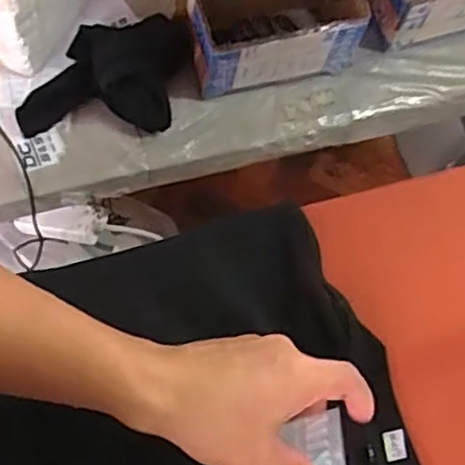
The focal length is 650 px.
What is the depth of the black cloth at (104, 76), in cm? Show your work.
Edge pixels: (15, 111), (171, 106)
Actual size ≈ 15.2 cm
Size in the image = √((171 - 15)² + (111 - 106)²) = 156 px
Depth = focal length · actual size / size in the image = 650 · 15.2 / 156 = 63.3 cm
